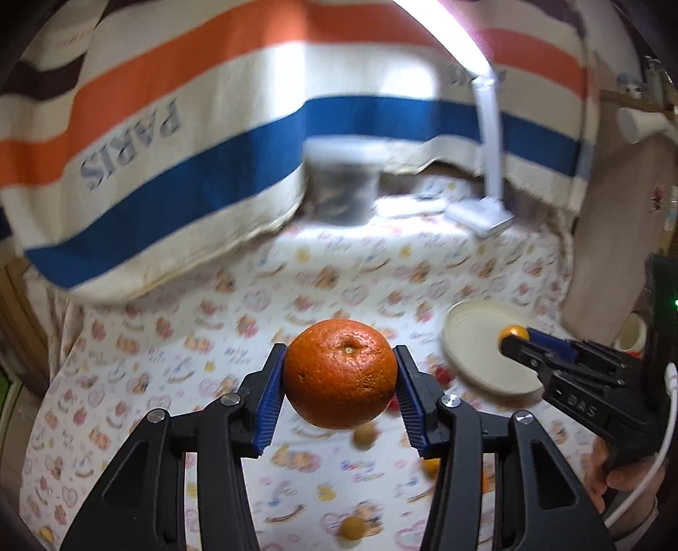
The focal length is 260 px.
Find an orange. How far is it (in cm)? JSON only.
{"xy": [340, 368], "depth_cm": 9.0}
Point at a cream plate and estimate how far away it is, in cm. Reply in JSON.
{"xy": [474, 324], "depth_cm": 37.5}
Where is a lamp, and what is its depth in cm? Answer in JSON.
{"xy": [486, 217], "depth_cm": 33.7}
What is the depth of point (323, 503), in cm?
17.2
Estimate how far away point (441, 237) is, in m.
0.329
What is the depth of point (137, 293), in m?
0.229
